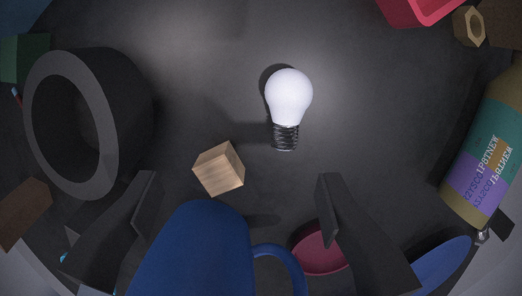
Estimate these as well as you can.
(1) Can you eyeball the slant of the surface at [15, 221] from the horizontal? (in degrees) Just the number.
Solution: 90
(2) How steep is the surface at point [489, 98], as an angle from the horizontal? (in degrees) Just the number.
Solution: 69
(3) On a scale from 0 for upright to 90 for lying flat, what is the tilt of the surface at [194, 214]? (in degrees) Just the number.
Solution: 7
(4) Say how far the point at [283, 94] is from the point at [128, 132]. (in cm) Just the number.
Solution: 9.3
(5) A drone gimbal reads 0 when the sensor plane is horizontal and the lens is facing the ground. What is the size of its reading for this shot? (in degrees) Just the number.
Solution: 24
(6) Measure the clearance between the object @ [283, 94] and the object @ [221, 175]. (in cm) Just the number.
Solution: 2.7
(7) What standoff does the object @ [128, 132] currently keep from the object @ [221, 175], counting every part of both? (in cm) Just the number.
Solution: 4.1
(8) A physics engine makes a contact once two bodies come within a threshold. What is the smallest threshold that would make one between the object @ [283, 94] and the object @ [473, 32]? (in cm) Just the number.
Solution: 14.8
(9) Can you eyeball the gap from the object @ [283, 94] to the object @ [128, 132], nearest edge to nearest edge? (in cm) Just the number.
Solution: 8.1
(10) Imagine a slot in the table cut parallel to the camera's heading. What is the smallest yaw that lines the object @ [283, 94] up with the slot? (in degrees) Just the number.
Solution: 5
